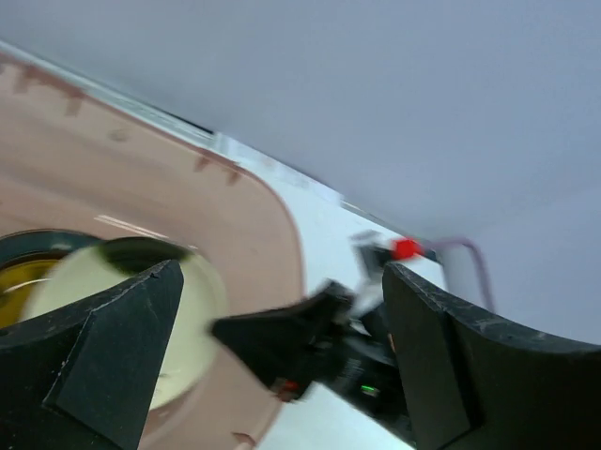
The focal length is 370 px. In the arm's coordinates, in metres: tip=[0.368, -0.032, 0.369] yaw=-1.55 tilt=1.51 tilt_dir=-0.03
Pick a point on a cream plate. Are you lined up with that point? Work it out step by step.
Cream plate: pixel (197, 319)
Going straight down, the gripper lands at: (73, 393)
Error right in the picture ≈ 0.059 m
Error up in the picture ≈ 0.053 m
Picture right, in the arm's axes = (cos(yaw), sin(yaw)) = (cos(-1.55), sin(-1.55)) = (0.021, -1.000)
Picture up, in the arm's axes = (-sin(yaw), cos(yaw)) = (1.000, 0.021)
Move = error right × picture right + error up × picture up = 0.059 × (0.021, -1.000) + 0.053 × (1.000, 0.021) = (0.054, -0.058) m
Target = tip + move = (0.368, -0.032) + (0.054, -0.058) = (0.422, -0.090) m
Distance to move = √(0.054² + (-0.058)²) = 0.079 m
Lined up (within 0.02 m)? 0.079 ≥ 0.02, so no
